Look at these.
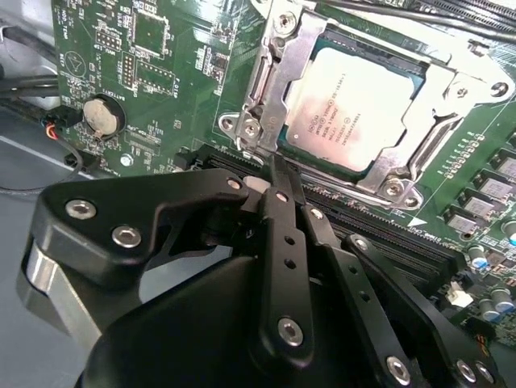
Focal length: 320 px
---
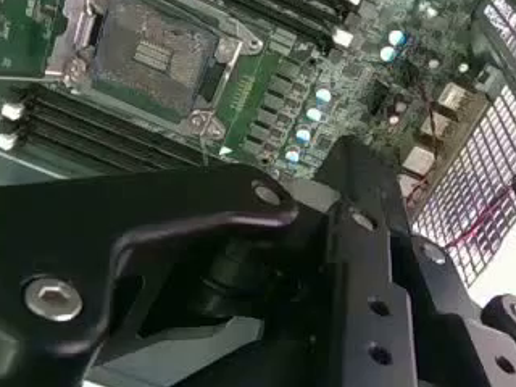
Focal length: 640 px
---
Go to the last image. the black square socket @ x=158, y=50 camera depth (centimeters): 34.9
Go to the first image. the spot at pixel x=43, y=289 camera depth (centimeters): 7.5
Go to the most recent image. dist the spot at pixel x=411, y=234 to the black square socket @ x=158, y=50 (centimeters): 24.5
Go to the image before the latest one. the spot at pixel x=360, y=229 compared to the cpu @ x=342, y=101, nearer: cpu @ x=342, y=101
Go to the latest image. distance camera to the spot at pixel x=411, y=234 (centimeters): 13.6
